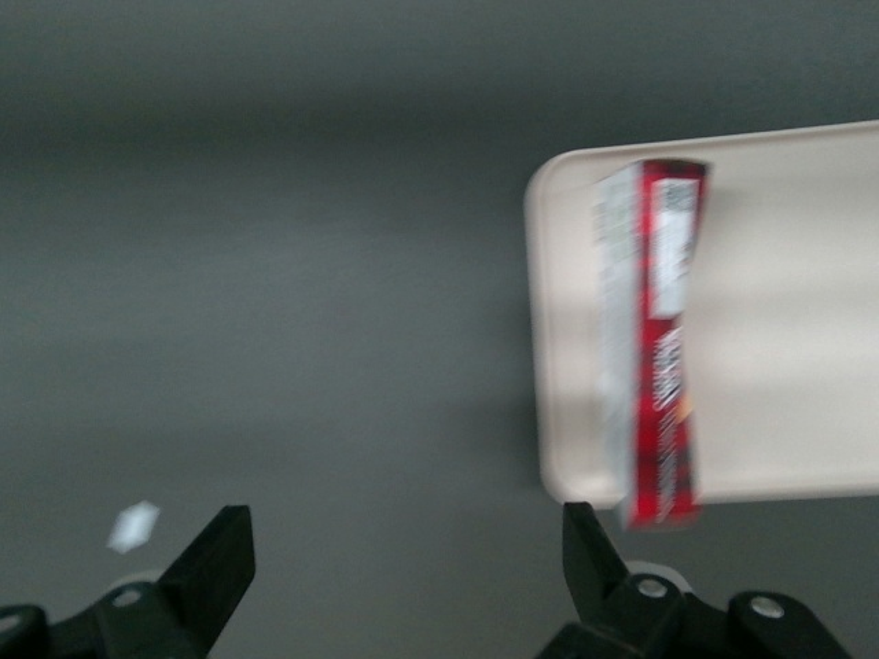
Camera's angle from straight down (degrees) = 10
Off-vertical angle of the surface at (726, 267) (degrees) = 89
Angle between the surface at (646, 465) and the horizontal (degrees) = 5
